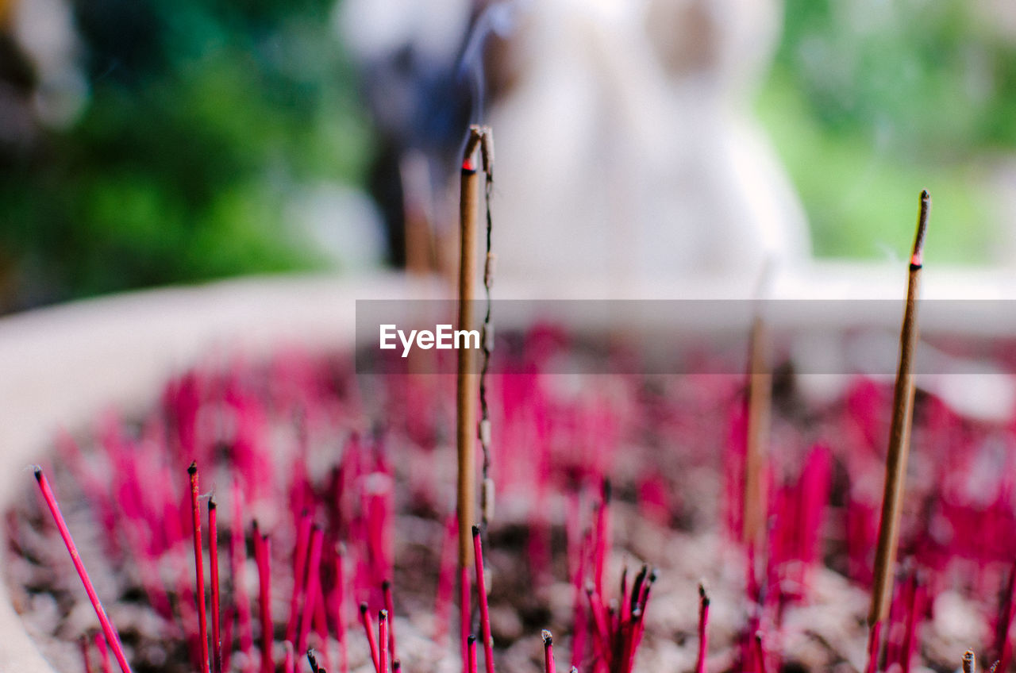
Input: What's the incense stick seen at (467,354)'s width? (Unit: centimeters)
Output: 0.3 centimeters
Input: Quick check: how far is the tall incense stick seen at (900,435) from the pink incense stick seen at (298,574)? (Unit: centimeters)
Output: 14.0 centimeters
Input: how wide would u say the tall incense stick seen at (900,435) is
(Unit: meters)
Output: 0.003 meters
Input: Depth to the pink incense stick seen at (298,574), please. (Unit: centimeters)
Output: 23.5 centimeters
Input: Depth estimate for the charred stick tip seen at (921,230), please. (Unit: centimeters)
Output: 19.0 centimeters
